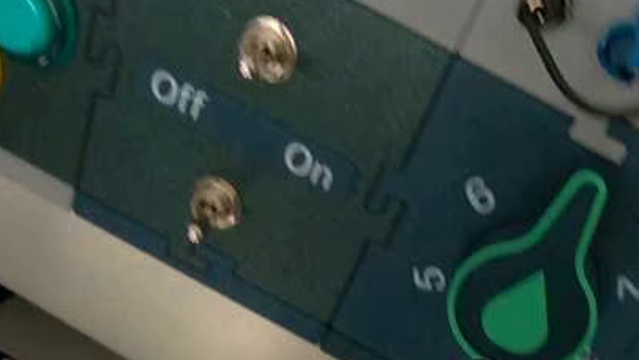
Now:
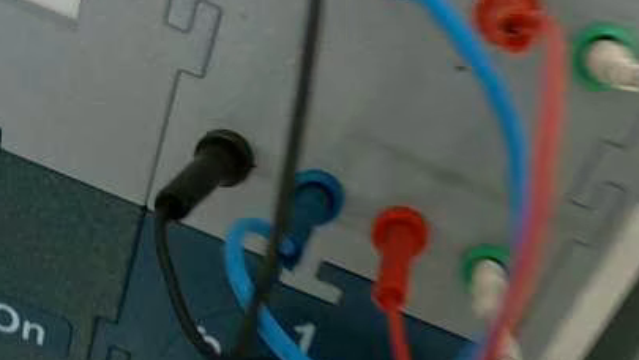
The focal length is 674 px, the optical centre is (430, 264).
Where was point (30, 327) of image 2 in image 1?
[320, 170]
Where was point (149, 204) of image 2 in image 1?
[461, 49]
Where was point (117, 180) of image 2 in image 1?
[435, 25]
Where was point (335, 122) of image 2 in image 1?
out of view
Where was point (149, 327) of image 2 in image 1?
[430, 177]
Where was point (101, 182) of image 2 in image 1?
[421, 27]
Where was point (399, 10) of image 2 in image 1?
out of view
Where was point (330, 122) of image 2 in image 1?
out of view
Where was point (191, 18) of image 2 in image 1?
out of view
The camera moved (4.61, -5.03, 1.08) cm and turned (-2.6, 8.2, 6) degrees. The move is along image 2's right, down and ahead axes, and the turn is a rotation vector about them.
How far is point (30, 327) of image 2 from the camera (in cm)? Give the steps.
Same point in image 1: (320, 170)
Lens distortion: small
Without the rotation = (320, 170) rotated by (2.6, -8.2, -6) degrees = (205, 152)
Disparity in x = 205 - 30 = 175 px
Pixels from centre = 205 - 430 = -225 px
Depth = (focal length × move right - pixels from centre × move ahead) / disparity = (674 × 4.61 - (-225) × 1.08) / 175 = (3107.14 - (-243)) / 175 = 3350.14 / 175 = 19.1 cm
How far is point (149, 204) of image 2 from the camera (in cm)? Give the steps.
Same point in image 1: (461, 49)
Lens distortion: small
Without the rotation = (461, 49) rotated by (2.6, -8.2, -6) degrees = (339, 16)
Disparity in x = 339 - 149 = 190 px
Pixels from centre = 339 - 430 = -91 px
Depth = (focal length × move right - pixels from centre × move ahead) / disparity = (674 × 4.61 - (-91) × 1.08) / 190 = (3107.14 - (-98.28)) / 190 = 3205.42 / 190 = 16.9 cm
